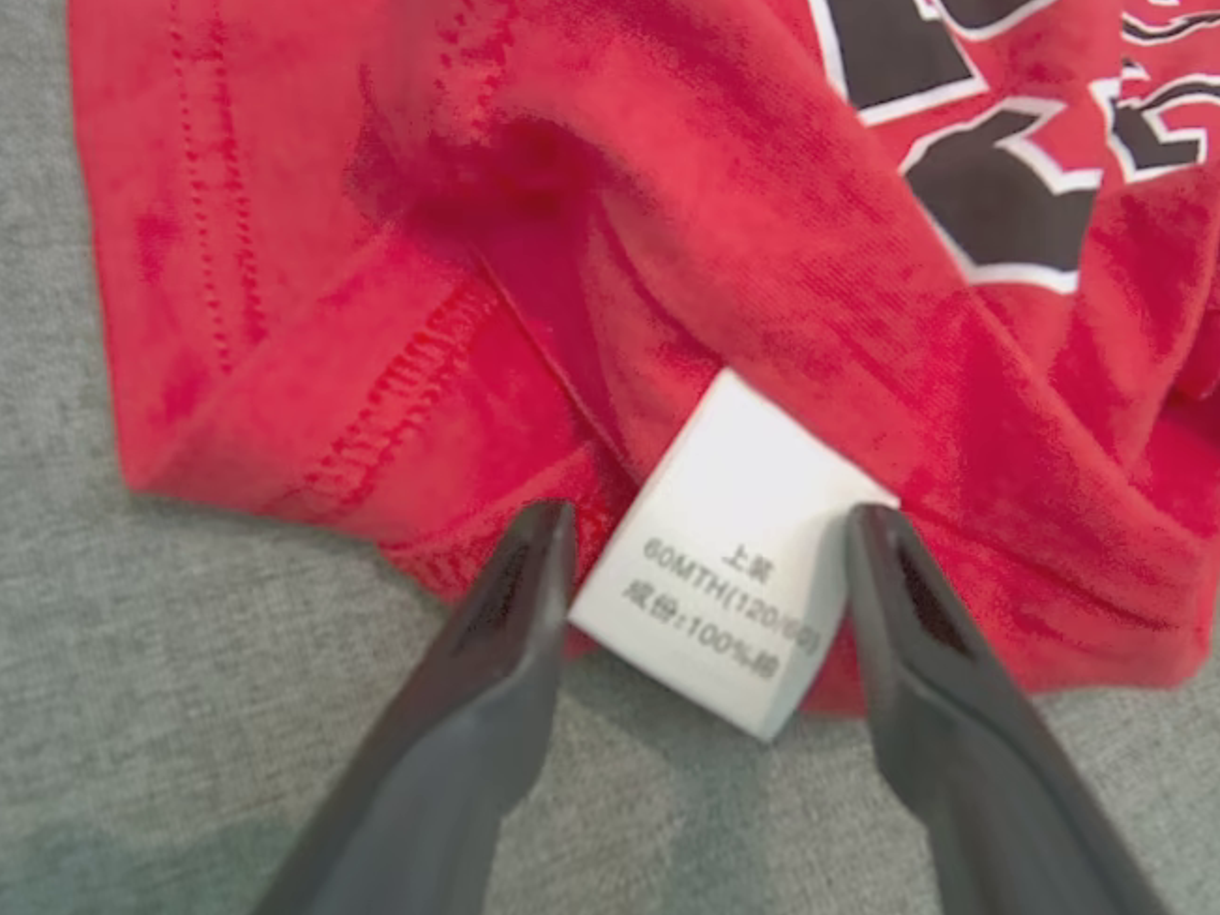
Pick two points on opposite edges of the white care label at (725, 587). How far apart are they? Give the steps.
Actual size ~ 3.3 cm
Edge pixels: (666, 686), (816, 439)
Size in pixels = sqrt((816 - 666)**2 + (686 - 439)**2) = 289 px
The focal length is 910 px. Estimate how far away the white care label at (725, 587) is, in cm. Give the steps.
Depth = focal length * actual size / size in pixels = 910 * 3.3 / 289 = 10.4 cm
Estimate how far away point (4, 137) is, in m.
0.11
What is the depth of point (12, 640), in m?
0.09
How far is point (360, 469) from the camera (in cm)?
10.5
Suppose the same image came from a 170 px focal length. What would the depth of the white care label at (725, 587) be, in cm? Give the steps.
Depth = focal length * actual size / size in pixels = 170 * 3.3 / 289 = 1.9 cm
